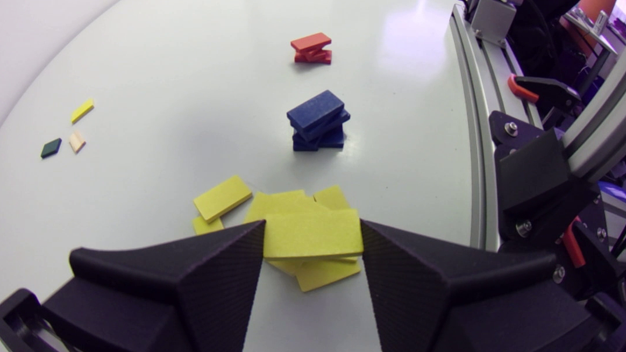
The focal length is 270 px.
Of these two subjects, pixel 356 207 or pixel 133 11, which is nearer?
pixel 356 207

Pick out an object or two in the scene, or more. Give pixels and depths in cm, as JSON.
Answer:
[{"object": "yellow brick", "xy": [312, 234], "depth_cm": 13.4}]

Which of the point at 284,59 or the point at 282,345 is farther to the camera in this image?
the point at 284,59

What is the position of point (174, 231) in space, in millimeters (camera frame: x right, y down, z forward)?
(-109, 45, 185)

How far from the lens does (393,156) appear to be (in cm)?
21.9

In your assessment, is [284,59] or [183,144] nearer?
[183,144]

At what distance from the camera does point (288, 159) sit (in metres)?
0.218

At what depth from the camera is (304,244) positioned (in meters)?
0.132

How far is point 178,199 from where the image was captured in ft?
0.650

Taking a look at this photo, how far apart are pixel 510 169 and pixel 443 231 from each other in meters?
0.071

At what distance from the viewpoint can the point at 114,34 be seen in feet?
1.211

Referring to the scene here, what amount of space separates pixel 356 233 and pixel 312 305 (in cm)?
6.7

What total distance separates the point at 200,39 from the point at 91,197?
0.258 meters

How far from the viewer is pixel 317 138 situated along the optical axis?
0.217 metres

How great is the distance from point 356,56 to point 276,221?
9.33 inches

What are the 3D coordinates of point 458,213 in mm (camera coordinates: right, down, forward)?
(119, 33, 192)

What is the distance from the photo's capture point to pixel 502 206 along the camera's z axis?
0.145m

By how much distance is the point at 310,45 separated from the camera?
26.2cm
